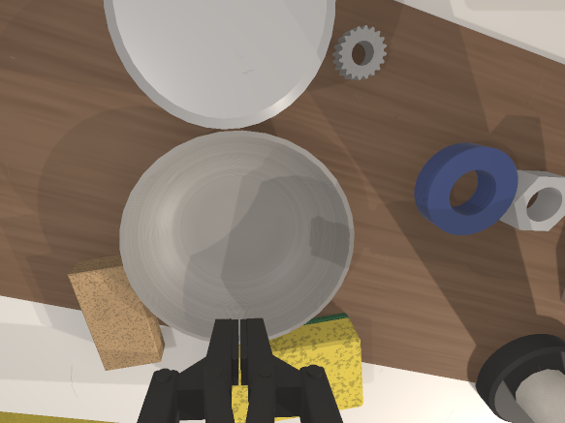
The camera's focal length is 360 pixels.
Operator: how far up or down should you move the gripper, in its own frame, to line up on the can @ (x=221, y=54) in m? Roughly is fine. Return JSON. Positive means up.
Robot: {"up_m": 0.10}
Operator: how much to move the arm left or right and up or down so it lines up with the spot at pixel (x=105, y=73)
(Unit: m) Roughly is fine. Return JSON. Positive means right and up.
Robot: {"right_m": -0.08, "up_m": 0.09}
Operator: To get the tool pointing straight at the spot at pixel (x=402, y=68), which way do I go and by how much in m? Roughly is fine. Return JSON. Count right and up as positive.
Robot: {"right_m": 0.10, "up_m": 0.10}
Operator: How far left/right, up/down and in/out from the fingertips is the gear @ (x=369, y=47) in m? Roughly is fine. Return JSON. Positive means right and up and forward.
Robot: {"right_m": 0.08, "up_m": 0.11, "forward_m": 0.12}
